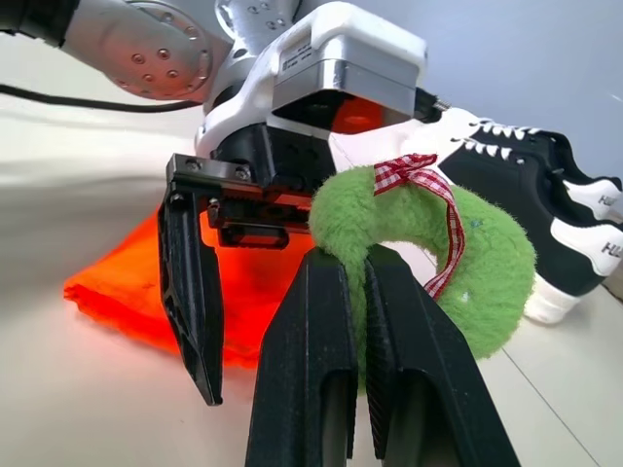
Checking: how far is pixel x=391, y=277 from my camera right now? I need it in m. 0.08
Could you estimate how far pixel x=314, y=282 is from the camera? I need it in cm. 8
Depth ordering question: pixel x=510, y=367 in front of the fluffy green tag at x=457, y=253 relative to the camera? No
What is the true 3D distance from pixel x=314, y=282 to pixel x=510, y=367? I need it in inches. 11
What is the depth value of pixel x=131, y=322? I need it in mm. 185
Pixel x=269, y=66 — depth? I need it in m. 0.14
